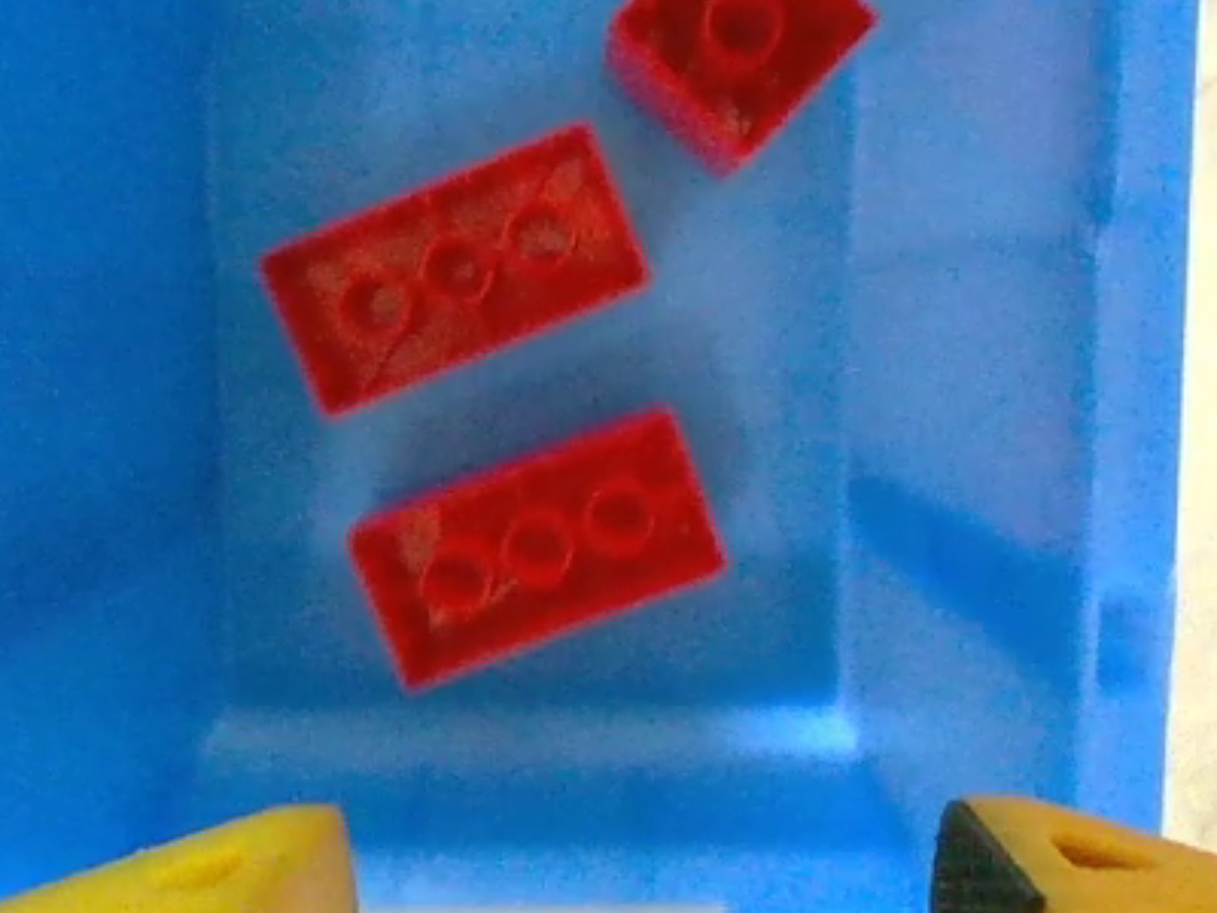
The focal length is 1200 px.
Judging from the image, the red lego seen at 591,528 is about 6 centimeters long.
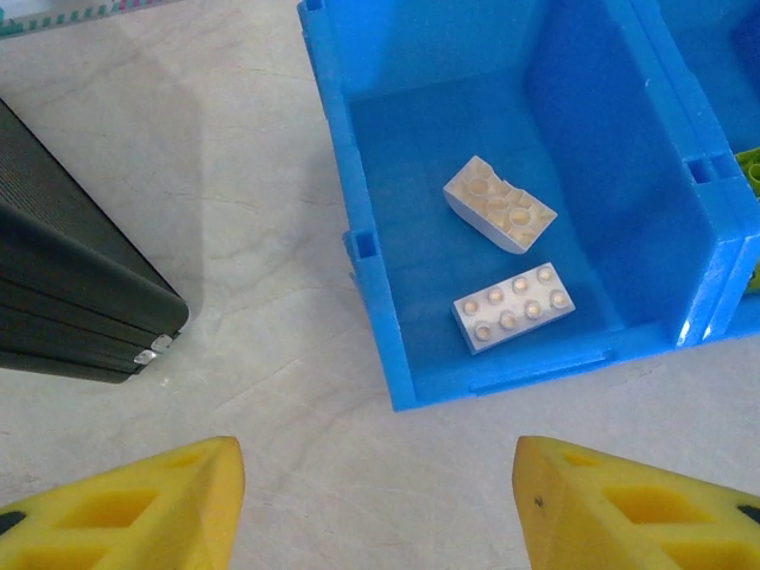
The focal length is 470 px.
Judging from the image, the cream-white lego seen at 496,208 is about 6 centimeters long.
